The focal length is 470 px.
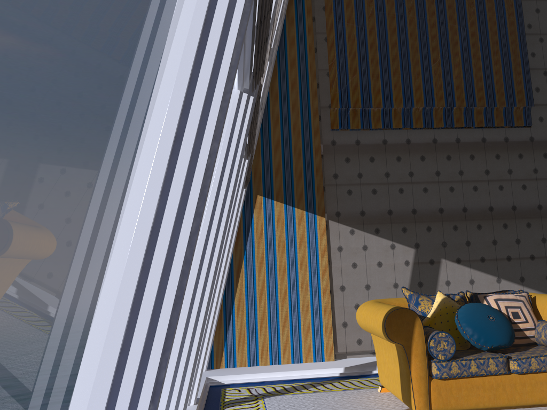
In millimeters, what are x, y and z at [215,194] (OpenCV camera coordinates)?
(-379, -85, 2614)

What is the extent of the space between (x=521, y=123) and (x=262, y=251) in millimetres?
3752

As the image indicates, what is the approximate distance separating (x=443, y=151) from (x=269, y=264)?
266cm

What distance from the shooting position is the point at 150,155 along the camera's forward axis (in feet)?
11.2

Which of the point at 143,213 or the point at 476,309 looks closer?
the point at 143,213

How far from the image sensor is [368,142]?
19.6 ft

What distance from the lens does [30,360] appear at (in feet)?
60.3

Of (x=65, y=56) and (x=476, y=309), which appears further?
(x=65, y=56)

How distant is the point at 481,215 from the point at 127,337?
5710 millimetres

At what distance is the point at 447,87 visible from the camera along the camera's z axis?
6.03 m

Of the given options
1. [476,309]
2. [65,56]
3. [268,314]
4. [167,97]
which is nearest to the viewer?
[167,97]

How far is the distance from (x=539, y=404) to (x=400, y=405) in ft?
3.50

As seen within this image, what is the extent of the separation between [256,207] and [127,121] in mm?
17369

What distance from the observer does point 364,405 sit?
3945mm

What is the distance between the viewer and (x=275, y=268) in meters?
5.62

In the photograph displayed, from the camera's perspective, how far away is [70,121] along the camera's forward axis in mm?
21214

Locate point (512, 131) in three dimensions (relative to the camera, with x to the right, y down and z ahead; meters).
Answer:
(2.99, -1.03, 6.20)

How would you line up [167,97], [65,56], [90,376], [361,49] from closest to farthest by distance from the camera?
[90,376] → [167,97] → [361,49] → [65,56]

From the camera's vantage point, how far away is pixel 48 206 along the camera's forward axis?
20104 millimetres

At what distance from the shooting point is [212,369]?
5393 millimetres

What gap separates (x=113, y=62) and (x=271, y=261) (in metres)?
19.7

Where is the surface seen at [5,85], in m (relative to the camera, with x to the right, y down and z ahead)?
(-12.10, -5.40, 20.57)
